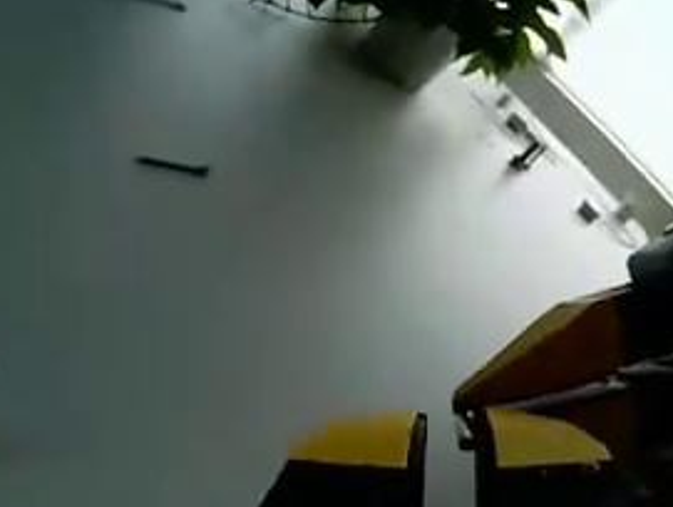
hey which is further back, the surface at (582, 53) or the surface at (122, 195)
=> The surface at (582, 53) lies farther out.
hey which is further back, the surface at (383, 80) or the surface at (180, 135)
=> The surface at (383, 80) lies farther out.
hey which is further back, the surface at (284, 222) or the surface at (443, 162)
=> The surface at (443, 162) lies farther out.
I'm checking: the surface at (393, 478) further than 2.7 inches from the camera?
=> Yes.
The surface at (443, 162) is how far from the surface at (122, 195)? Use inches.
=> About 19.2 inches.
